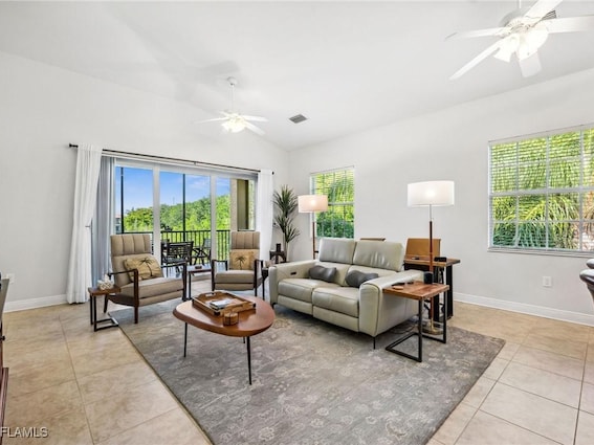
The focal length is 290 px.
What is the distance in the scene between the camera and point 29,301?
407cm

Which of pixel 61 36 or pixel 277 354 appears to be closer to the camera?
pixel 277 354

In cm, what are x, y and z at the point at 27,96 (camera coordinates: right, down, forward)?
(-352, -165, 400)

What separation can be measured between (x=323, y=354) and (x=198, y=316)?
1.13 m

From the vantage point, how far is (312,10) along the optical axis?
9.36 ft

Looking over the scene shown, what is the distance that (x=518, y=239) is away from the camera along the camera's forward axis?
3.65 metres

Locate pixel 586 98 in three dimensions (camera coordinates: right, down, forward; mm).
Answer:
(3250, -1388, 3107)

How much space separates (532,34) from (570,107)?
192 cm

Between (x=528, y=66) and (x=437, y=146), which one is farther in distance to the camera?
(x=437, y=146)

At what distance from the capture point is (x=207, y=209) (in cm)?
592

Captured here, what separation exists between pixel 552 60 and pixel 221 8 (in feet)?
11.6

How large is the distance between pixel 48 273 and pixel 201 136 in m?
3.11

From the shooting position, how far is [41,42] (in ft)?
12.1

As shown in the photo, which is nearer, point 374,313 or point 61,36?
point 374,313

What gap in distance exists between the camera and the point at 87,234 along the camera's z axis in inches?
171

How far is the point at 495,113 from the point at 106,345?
5264 millimetres

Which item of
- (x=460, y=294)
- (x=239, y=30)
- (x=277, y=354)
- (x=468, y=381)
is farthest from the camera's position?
(x=460, y=294)

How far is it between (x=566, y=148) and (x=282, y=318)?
3.94 meters

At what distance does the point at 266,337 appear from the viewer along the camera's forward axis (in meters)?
2.98

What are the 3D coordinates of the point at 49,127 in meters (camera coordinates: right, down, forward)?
(-3.37, -1.30, 4.15)

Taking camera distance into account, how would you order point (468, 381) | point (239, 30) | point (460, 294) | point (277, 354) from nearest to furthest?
point (468, 381) → point (277, 354) → point (239, 30) → point (460, 294)

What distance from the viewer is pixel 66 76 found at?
423 cm

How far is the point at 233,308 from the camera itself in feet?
8.13
